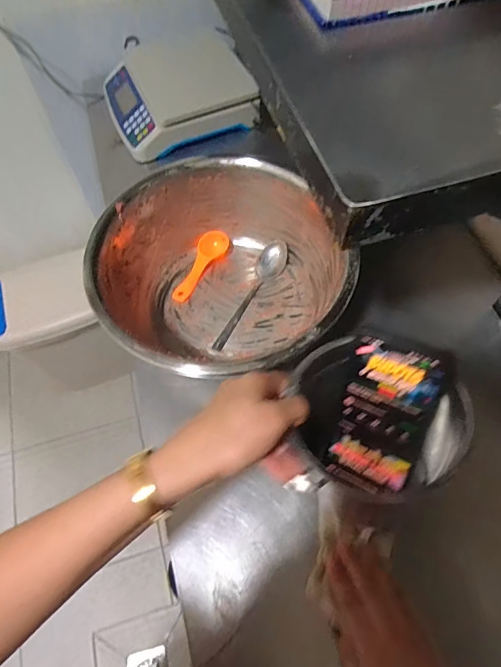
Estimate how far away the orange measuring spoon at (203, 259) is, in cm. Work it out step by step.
Edges: (226, 234), (172, 299)
True size parallel to the image plane ≈ 11.7 cm
Size in the image = √((226 - 172)² + (299 - 234)²) = 85 px
Focal length ≈ 410 px
Depth = focal length × true size / size in the image = 410 × 11.7 / 85 = 56.4 cm
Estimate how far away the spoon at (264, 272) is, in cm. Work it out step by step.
Edges: (282, 242), (219, 352)
True size parallel to the image plane ≈ 16.8 cm
Size in the image = √((282 - 219)² + (352 - 242)²) = 127 px
Depth = focal length × true size / size in the image = 410 × 16.8 / 127 = 54.2 cm
